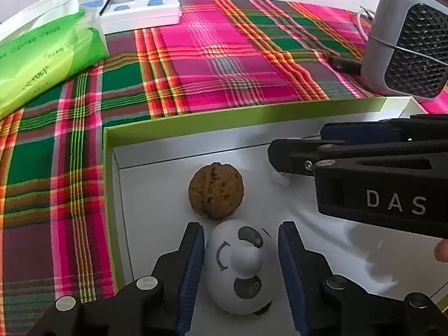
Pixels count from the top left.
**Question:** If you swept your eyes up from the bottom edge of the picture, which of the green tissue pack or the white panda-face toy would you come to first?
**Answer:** The white panda-face toy.

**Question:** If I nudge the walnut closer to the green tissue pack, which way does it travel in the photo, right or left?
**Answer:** Left.

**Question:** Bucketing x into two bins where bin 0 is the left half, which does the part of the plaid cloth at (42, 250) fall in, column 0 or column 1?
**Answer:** Column 0.

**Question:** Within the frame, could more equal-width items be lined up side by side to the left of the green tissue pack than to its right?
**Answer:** No.

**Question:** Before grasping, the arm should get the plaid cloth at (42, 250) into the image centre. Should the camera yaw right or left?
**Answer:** Left.

